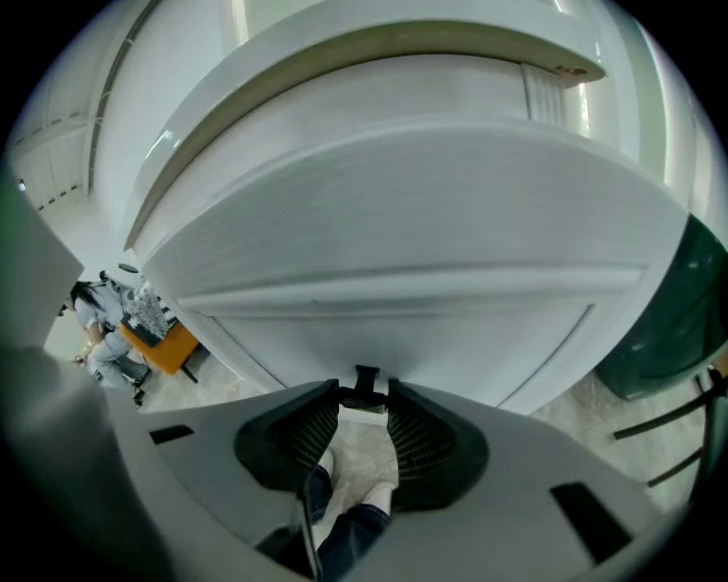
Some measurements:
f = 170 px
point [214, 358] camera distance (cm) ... 80.6
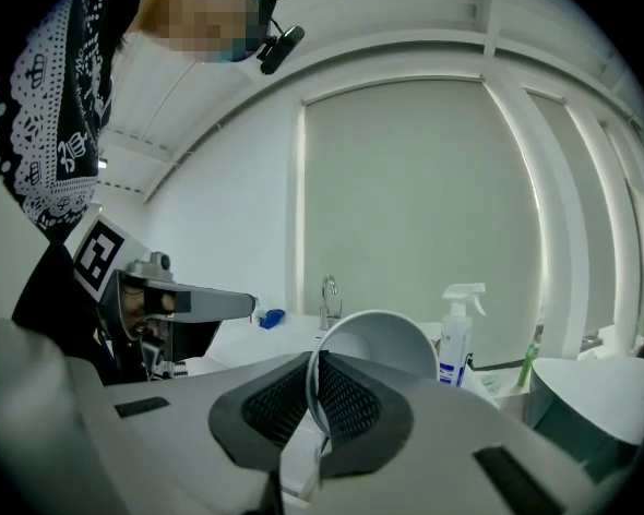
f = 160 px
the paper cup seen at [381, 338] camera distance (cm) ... 11.5
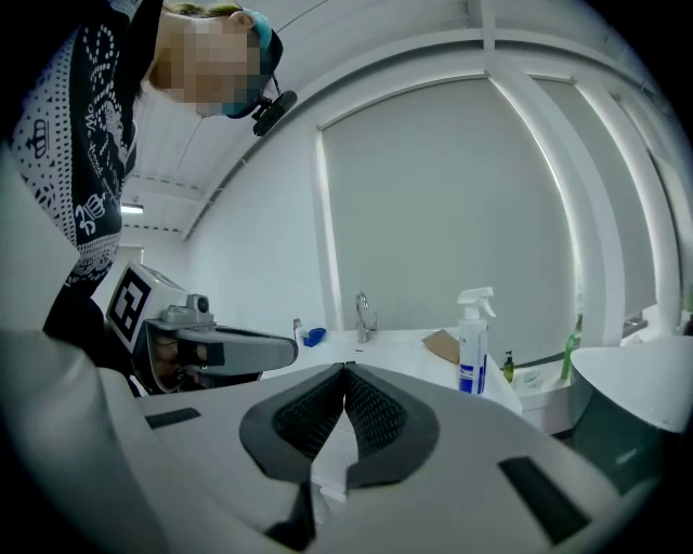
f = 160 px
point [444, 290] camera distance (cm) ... 81.4
